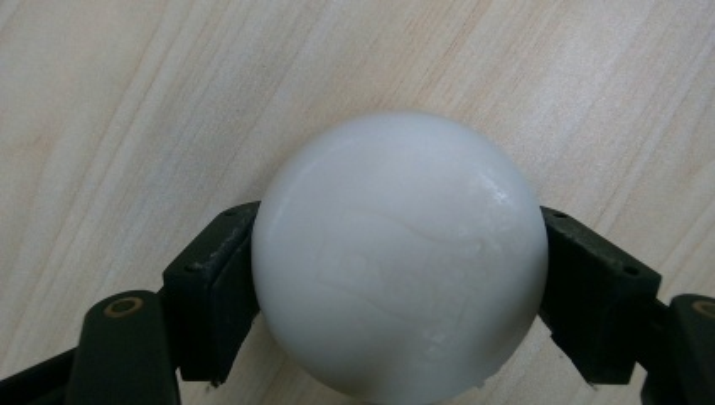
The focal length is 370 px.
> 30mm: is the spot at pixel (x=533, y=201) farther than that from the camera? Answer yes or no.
Yes.
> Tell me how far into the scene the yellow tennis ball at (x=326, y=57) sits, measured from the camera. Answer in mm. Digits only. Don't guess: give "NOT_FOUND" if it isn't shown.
NOT_FOUND
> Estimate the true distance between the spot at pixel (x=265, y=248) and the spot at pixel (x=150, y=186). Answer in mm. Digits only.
56
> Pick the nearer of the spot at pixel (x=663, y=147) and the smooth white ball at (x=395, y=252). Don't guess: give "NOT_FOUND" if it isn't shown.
smooth white ball at (x=395, y=252)
